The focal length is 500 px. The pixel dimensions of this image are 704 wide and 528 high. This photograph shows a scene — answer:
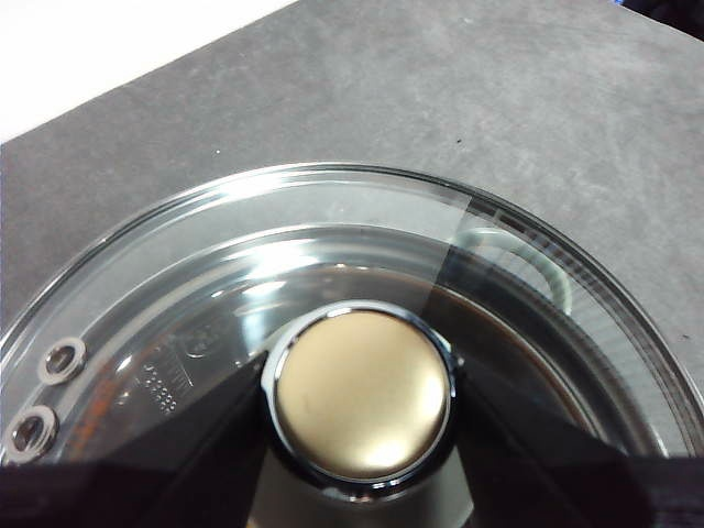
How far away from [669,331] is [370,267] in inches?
11.75

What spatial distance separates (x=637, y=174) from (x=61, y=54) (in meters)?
0.538

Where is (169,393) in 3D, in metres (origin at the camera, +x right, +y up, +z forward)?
(-0.062, -0.042, 0.164)

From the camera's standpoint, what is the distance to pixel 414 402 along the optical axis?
0.336ft

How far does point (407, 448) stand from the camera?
9.8 centimetres

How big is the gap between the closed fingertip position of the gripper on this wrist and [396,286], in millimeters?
61

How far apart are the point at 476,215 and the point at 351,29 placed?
47.4cm

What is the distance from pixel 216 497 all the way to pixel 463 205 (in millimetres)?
145

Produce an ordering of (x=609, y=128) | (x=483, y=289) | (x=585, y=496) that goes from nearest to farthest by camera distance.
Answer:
(x=585, y=496), (x=483, y=289), (x=609, y=128)

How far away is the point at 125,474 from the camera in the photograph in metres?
0.062

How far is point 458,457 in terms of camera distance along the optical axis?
4.52 inches

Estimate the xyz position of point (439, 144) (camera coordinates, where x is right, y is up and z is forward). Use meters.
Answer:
(0.077, 0.116, 0.483)

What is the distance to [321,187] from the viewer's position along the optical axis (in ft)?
0.675

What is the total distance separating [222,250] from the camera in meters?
0.190

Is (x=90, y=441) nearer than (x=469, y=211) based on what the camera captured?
Yes

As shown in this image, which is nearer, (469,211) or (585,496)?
(585,496)

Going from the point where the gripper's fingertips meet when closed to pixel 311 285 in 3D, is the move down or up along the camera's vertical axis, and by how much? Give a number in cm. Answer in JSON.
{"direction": "up", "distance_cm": 1.9}

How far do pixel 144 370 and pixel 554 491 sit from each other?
0.137 meters

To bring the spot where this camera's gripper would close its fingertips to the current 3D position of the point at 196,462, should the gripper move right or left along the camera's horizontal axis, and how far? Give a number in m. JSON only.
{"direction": "left", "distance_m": 0.026}

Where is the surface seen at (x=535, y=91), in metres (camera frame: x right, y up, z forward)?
(0.188, 0.186, 0.539)

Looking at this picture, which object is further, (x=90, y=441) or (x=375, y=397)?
(x=90, y=441)

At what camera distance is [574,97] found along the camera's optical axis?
0.537m

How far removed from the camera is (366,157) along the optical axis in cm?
46.7

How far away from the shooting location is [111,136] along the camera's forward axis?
46.2cm

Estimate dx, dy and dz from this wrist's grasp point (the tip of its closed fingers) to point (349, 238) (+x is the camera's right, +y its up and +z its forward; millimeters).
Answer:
(-4, 37, 64)

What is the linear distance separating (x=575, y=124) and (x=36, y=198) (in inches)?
19.83

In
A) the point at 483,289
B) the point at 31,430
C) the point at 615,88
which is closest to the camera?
the point at 31,430
